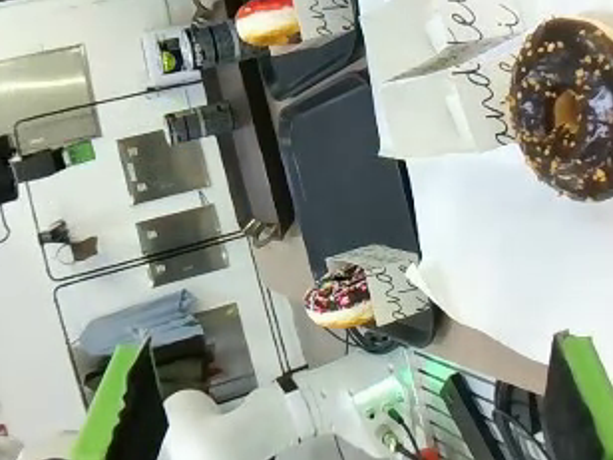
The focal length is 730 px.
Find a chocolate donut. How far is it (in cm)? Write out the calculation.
Position in the image: (584, 108)
Edge pixels: (582, 18), (582, 200)
Span in pixels = 200 - 18 = 182 px
Actual span ≈ 9.3 cm
Depth = focal length · actual span / span in pixels = 730 · 9.3 / 182 = 37.3 cm
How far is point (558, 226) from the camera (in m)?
0.41
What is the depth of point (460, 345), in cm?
57.6
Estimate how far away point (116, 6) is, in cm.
304.9
